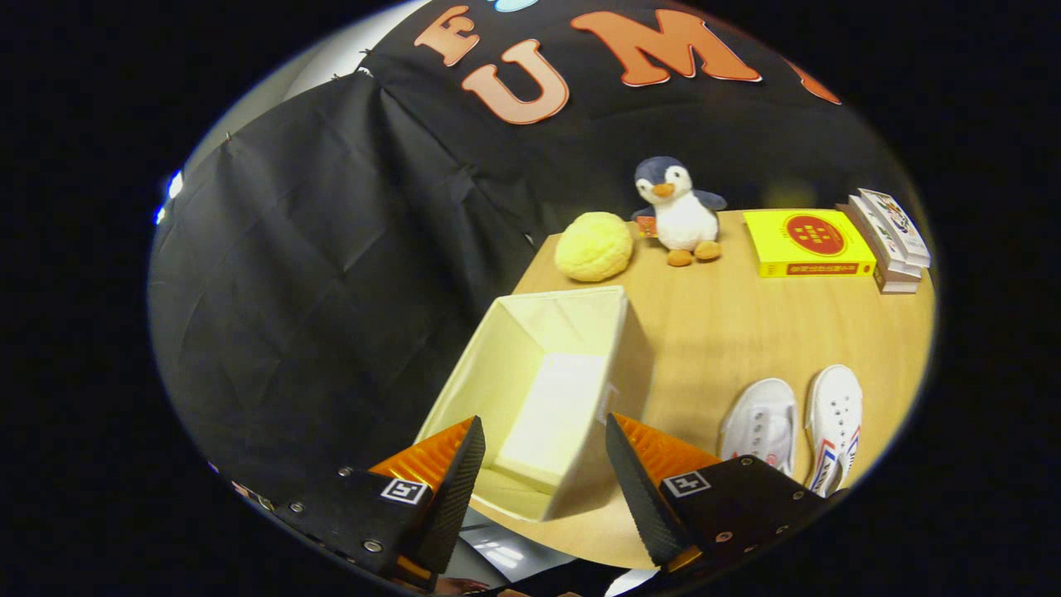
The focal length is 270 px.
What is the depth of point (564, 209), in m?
0.894
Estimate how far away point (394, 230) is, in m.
0.760
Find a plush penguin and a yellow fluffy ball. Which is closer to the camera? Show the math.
Plush penguin: at (677, 210), depth ~ 40.3 cm
Yellow fluffy ball: at (593, 245), depth ~ 48.3 cm
Depths: 40.3 < 48.3
Answer: plush penguin
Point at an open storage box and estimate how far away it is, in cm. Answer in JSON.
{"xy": [547, 389], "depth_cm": 41.4}
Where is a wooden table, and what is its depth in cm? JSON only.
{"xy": [714, 332], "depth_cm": 33.7}
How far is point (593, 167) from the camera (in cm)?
67.1
